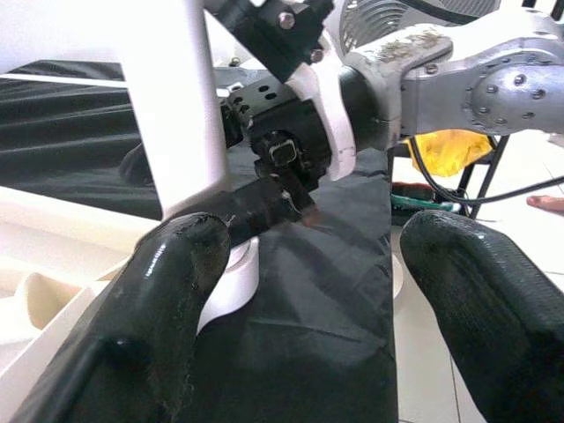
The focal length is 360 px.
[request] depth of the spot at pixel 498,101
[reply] 182 mm, roughly.
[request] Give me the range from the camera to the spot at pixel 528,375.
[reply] 58 mm.
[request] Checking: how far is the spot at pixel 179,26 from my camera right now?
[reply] About 136 mm from the camera.
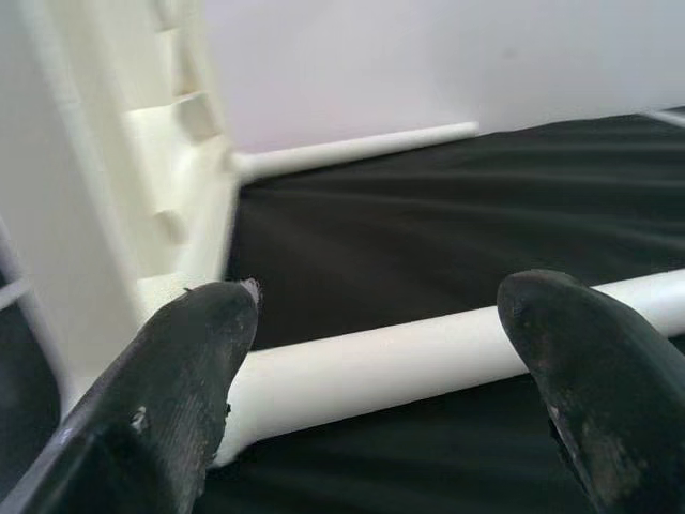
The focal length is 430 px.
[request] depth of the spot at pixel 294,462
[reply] 190 mm, roughly.
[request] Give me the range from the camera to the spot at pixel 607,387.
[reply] 65 mm.
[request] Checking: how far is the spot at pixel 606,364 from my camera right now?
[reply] About 66 mm from the camera.
